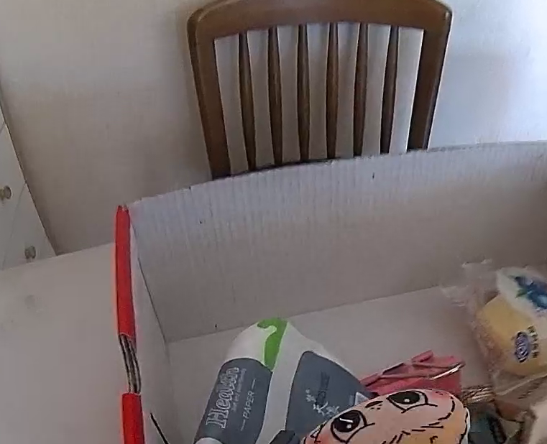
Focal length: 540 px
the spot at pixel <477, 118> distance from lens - 118.0 centimeters
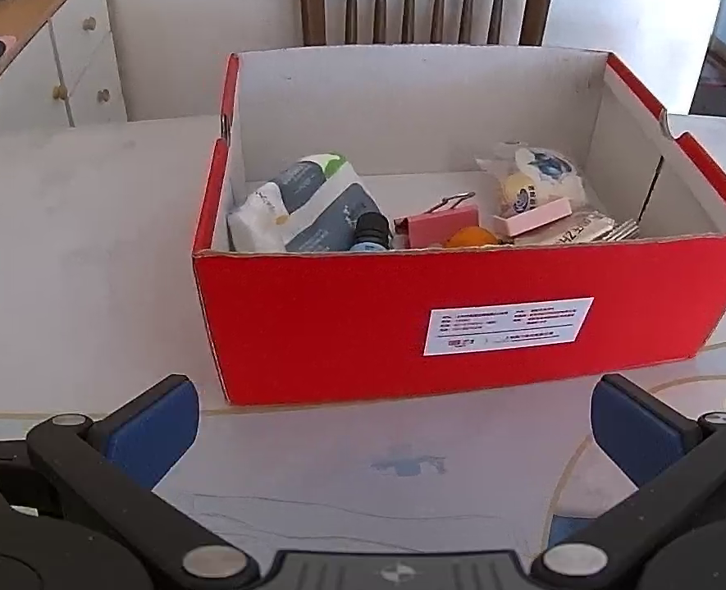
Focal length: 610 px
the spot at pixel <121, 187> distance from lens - 46.1 centimeters
